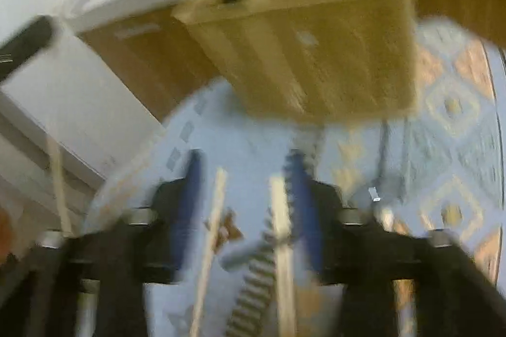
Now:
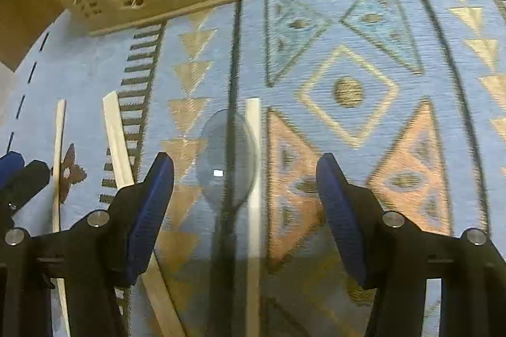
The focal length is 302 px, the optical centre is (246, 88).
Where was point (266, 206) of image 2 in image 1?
hidden
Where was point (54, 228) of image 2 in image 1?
[201, 270]
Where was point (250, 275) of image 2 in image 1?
hidden
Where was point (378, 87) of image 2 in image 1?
[471, 214]
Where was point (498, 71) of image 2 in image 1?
out of view
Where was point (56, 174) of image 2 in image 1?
[214, 229]
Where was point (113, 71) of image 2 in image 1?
[275, 156]
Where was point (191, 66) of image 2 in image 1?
[345, 172]
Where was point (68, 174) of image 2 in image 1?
[226, 233]
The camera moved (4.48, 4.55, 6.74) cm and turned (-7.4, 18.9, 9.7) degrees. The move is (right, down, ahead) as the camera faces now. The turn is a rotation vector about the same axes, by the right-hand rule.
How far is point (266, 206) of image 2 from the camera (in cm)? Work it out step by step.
Match in image 1: hidden, so can't triangulate
Depth ≈ 13.9 cm
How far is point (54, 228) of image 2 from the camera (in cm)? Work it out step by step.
Match in image 1: (201, 270)
Lens distortion: too large to triangulate
Depth ≈ 16.5 cm
